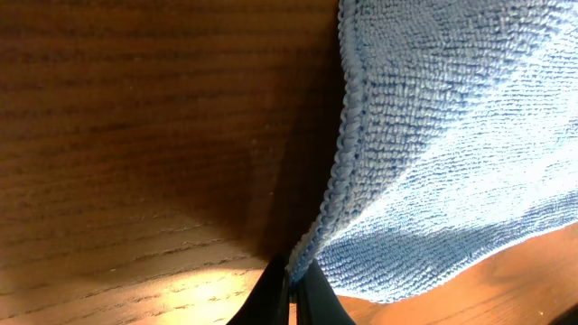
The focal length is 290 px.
Of pixel (139,83) and pixel (394,192), the one farther from the camera is pixel (394,192).
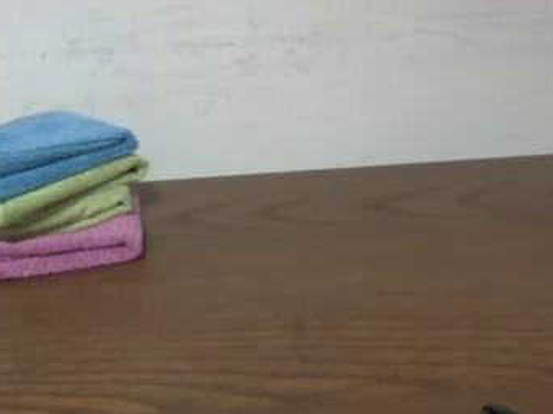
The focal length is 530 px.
Of pixel (12,220) and pixel (423,61), the one farther from the camera is pixel (423,61).
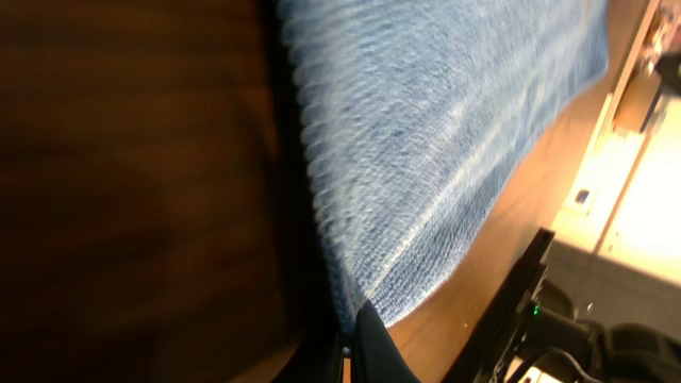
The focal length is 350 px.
Of pixel (533,259) and pixel (364,227), the one farther from the camera is pixel (533,259).
